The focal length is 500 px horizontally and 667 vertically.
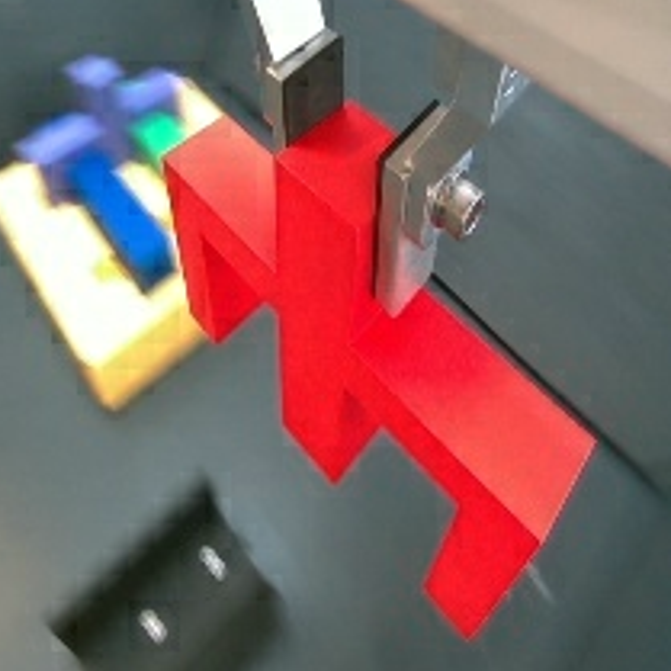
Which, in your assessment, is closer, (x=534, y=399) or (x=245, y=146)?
(x=534, y=399)

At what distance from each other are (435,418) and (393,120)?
44.5cm

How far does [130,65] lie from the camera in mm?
620

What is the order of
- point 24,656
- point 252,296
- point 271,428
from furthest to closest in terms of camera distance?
point 271,428 > point 24,656 > point 252,296

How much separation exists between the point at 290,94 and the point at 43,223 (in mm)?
431

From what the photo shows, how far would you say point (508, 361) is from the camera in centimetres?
47.9

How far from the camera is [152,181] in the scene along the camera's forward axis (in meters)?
0.501

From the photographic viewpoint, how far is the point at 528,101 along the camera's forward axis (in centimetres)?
46.6

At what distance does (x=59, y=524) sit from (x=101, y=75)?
0.990 feet

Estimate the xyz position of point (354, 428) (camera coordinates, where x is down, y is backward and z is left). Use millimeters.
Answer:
(27, -192, -7)

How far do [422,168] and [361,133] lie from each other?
37 mm

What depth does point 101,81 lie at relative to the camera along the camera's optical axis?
1.492ft

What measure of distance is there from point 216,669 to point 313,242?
0.250m

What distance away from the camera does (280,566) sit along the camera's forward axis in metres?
0.376

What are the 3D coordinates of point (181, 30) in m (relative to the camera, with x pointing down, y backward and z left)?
(-0.298, -0.648, 0.201)

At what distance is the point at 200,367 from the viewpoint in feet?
1.510

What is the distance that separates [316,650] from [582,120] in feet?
1.295

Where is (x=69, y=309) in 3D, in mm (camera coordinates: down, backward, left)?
(-16, -418, 226)

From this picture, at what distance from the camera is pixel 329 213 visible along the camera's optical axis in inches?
5.15

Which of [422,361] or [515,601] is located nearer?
[422,361]

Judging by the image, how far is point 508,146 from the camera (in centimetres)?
47.6

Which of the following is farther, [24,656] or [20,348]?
[20,348]

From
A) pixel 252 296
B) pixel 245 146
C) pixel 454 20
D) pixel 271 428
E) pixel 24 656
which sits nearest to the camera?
pixel 454 20
